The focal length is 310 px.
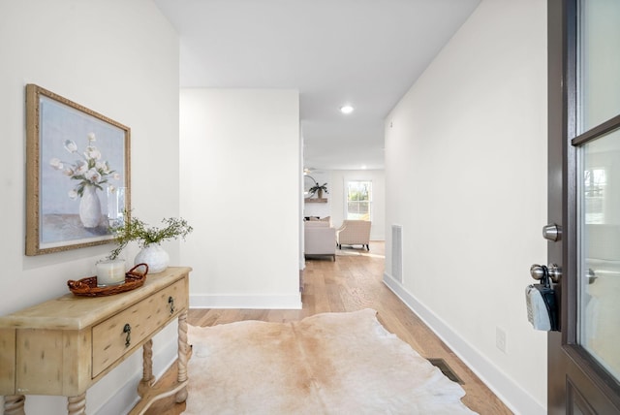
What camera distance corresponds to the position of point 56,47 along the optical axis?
48.6 inches

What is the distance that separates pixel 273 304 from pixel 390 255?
178cm

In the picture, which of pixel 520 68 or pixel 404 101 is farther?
pixel 404 101

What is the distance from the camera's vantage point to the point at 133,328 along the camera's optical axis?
1.21 meters

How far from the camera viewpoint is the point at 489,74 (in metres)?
1.96

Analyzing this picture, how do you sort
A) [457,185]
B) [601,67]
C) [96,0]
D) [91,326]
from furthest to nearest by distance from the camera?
[457,185]
[96,0]
[91,326]
[601,67]

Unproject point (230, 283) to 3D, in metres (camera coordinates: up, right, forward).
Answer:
(-0.83, -0.88, 3.45)

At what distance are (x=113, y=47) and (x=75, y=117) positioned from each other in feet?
1.74

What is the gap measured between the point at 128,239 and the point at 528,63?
7.13 feet

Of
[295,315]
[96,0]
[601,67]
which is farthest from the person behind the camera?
[295,315]

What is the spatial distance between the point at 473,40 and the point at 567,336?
204 cm

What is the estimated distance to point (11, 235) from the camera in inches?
41.1

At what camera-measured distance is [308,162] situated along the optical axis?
31.0ft

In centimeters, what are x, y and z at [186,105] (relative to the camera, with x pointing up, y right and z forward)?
(112, -136, 346)

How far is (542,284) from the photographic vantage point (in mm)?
912

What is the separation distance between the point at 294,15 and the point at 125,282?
1.96 metres

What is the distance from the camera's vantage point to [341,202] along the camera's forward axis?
11.1 meters

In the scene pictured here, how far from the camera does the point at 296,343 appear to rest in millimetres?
2490

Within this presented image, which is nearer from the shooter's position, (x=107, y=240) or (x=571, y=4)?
(x=571, y=4)

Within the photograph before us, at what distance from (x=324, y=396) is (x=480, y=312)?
1137 millimetres

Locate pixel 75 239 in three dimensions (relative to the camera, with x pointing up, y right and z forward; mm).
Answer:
(-131, -979, 1312)

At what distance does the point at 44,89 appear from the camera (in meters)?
1.15

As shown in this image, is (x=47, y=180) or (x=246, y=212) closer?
(x=47, y=180)
